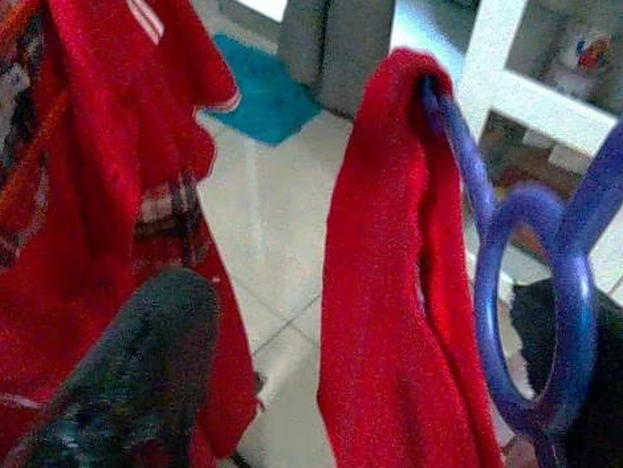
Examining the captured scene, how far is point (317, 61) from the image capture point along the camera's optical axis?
1321 mm

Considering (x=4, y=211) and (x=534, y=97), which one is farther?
(x=534, y=97)

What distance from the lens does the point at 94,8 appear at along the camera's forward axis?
0.296 metres

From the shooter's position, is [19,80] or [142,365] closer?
[142,365]

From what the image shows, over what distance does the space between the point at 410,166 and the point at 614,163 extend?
9.3 centimetres

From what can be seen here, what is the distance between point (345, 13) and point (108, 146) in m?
0.996

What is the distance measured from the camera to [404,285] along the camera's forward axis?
0.143 meters

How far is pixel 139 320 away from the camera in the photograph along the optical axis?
77mm

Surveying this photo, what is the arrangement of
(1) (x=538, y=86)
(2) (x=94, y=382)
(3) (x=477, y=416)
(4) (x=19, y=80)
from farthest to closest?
(1) (x=538, y=86) > (4) (x=19, y=80) > (3) (x=477, y=416) > (2) (x=94, y=382)

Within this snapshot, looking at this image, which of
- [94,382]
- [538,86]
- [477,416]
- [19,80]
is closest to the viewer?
[94,382]

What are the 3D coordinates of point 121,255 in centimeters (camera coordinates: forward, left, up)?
(35.1, 12.3, -1.4)

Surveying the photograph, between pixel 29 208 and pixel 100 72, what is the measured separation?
8.5 centimetres

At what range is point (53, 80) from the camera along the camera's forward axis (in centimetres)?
29.9

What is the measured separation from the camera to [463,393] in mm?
121

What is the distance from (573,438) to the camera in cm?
7.4

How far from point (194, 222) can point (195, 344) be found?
0.373 metres

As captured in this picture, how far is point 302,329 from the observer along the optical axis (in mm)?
1068

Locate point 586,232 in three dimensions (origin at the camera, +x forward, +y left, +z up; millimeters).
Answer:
(70, -37, 0)

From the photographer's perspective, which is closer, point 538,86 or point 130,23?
point 130,23

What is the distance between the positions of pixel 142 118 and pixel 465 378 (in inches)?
11.71

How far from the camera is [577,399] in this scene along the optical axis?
0.071m

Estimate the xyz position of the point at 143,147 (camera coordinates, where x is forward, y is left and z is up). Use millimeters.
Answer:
(374, 114, 59)
